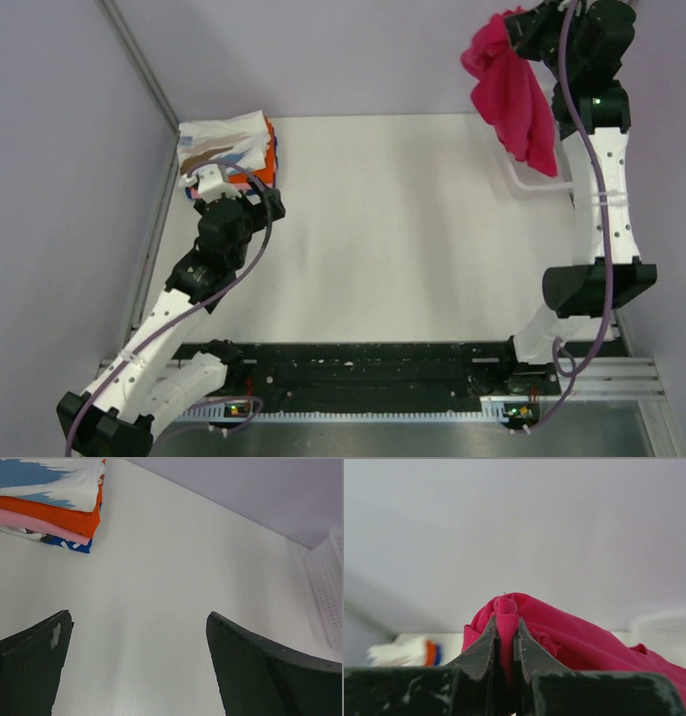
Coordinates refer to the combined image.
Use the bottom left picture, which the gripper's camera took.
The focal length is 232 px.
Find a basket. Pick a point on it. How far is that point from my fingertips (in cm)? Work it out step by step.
Where the fingertips would meet: at (136, 617), depth ≈ 14.9 cm
Basket: at (338, 587), depth ≈ 58.1 cm
Ahead = object depth - fingertip depth = 58.1 - 14.9 = 43.2 cm
Right of the fingertips ≈ 51.5 cm
Down from the fingertips ≈ -1.9 cm
Total distance = sqrt(ahead^2 + right^2 + down^2) = sqrt(43.2^2 + 51.5^2 + (-1.9)^2) = 67.2 cm
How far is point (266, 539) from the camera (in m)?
0.66
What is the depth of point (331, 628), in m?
0.59
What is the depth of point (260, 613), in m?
0.54
